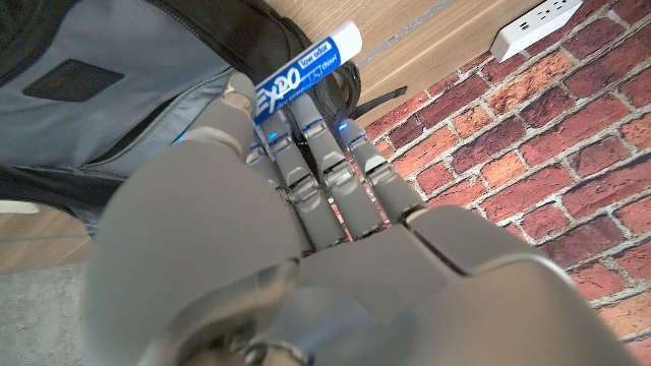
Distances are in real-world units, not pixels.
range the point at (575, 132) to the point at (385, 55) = 18.9 in.
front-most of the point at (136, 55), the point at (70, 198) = The point at (136, 55).
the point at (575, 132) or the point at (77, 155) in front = The point at (77, 155).
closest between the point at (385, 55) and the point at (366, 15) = The point at (366, 15).
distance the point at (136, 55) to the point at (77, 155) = 6.9 in.
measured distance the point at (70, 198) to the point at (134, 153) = 3.7 in.
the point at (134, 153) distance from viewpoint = 12.4 in.
